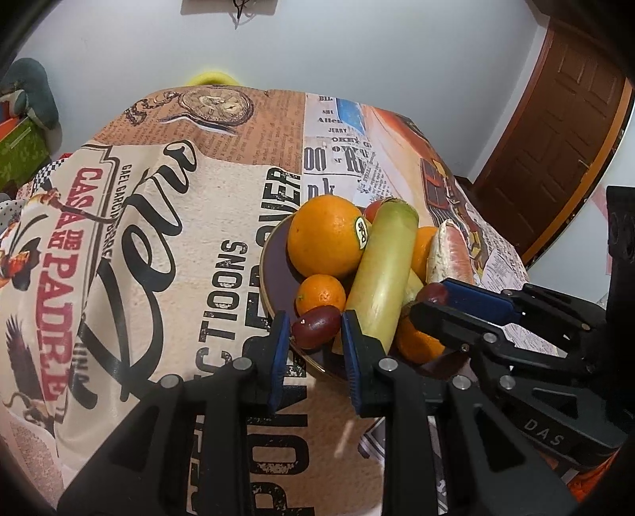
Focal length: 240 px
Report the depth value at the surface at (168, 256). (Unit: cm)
~16.9 centimeters
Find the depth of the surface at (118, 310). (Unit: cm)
~12.3 centimeters
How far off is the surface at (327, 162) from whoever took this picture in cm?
~31.2 centimeters
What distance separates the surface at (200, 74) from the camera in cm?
~76.1 centimeters
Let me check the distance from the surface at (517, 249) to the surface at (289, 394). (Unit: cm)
~210.7 centimeters
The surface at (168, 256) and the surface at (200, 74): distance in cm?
~107.7 centimeters
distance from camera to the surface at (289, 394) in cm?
~13.1 centimeters
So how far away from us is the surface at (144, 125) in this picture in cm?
~23.6 centimeters
